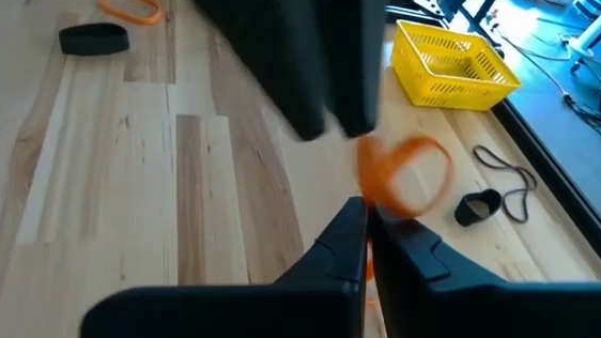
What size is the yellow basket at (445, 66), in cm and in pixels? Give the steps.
Real size ≈ 16.8 cm
Edge pixels: (391, 59), (520, 85)
Size in the image = √((520 − 391)² + (85 − 59)²) = 132 px
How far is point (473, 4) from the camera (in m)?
3.07
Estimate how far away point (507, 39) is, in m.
3.12
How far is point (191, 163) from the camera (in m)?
0.28
